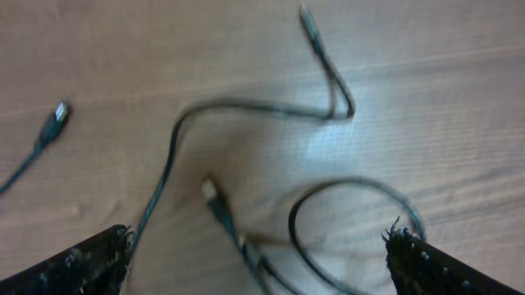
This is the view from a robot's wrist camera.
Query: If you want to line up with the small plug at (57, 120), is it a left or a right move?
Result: left
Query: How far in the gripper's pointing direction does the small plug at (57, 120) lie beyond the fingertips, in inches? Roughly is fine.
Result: approx. 6 inches
